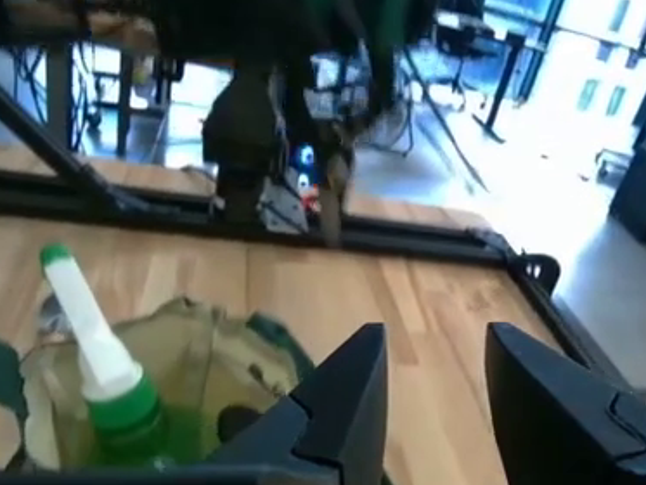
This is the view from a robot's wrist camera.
gap between jaw tips and the green spray bottle at (x=103, y=380)?
a. 59 mm
b. 196 mm
c. 107 mm
b

